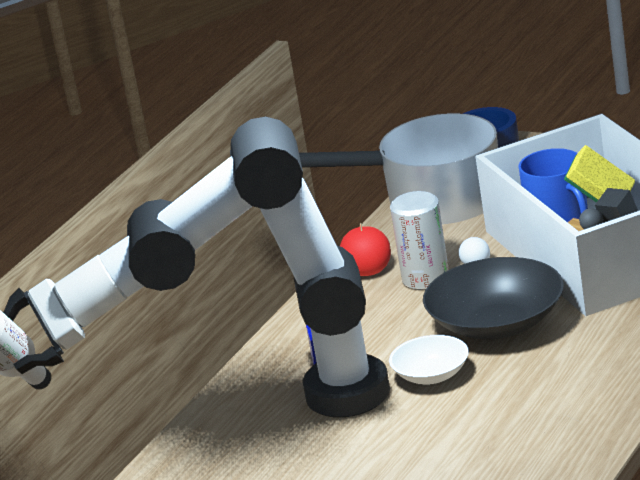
The bowl near [429, 359] sits 3.3m from the camera.
From the camera, the surface at [496, 98] is more distant than the surface at [129, 308] by 1.7m.
The depth of the sponge near [596, 174] is 3.4m.
The camera's distance to the surface at [490, 337] comes out to 3.3m.
Measured in 3D, the distance from the sponge near [596, 174] to the bowl near [429, 359] is 0.4m.
Taking depth into account, the can near [419, 238] and the surface at [490, 337] are 0.2m apart.
Measured in 3D, the distance from the surface at [279, 199] to the surface at [129, 308] is 0.7m.
